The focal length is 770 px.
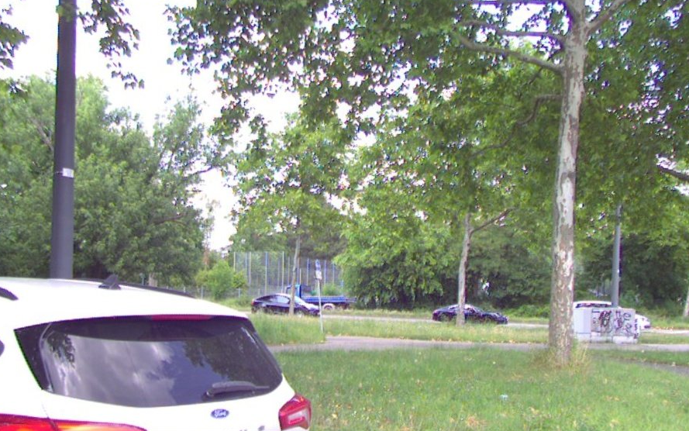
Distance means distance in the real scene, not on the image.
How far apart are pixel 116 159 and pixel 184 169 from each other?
286cm

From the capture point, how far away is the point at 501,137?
19.1 m

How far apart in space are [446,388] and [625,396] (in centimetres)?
227

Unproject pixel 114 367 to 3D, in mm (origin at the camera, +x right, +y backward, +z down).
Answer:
(-871, -2798, 549)

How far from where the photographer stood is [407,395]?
934cm

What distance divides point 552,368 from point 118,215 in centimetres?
1562

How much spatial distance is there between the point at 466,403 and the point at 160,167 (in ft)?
70.3

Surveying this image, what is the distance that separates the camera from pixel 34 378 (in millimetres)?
2648

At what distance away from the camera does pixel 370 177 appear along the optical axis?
37314 mm

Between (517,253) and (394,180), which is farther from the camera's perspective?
(517,253)

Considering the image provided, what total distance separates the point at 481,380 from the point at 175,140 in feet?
62.9

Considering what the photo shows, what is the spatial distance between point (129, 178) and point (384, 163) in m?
16.2

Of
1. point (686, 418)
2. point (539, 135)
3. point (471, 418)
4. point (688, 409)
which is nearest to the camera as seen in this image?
point (471, 418)

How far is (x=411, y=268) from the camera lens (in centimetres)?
6422

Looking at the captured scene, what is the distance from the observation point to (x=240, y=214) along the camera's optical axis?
4494cm

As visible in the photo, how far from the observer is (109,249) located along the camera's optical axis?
2388cm

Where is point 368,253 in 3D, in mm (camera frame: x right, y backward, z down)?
(1881, -65834, 3122)

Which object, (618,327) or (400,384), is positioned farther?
(618,327)

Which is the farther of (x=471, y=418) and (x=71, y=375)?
(x=471, y=418)

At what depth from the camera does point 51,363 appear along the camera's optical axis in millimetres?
2709

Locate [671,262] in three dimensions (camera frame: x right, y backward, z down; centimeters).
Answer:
(2702, -6788, 395)

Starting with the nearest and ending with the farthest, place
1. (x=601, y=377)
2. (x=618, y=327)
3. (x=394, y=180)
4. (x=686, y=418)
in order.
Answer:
(x=686, y=418)
(x=601, y=377)
(x=618, y=327)
(x=394, y=180)

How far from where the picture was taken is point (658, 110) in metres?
24.5
